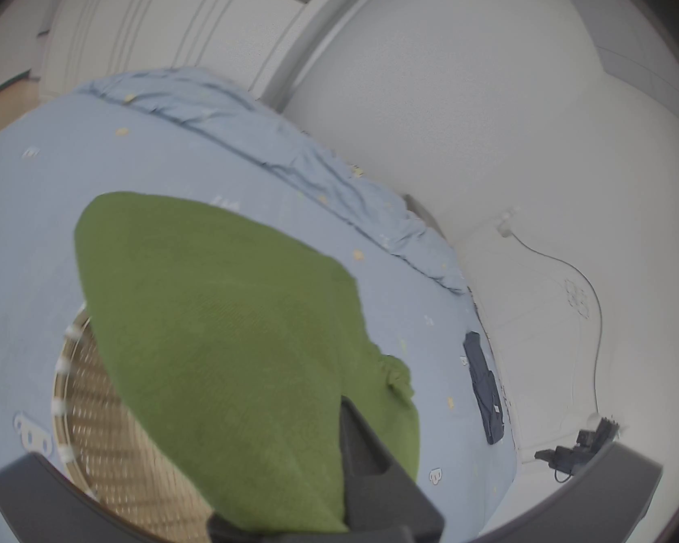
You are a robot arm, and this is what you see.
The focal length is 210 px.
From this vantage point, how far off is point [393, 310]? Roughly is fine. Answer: Approximately 50 cm
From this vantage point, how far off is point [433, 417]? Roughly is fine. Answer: Approximately 38 cm
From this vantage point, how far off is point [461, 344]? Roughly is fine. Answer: Approximately 71 cm
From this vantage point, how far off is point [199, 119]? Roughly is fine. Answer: Approximately 38 cm
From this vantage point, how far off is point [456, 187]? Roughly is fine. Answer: Approximately 163 cm
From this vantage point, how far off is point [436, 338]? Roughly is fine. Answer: Approximately 58 cm
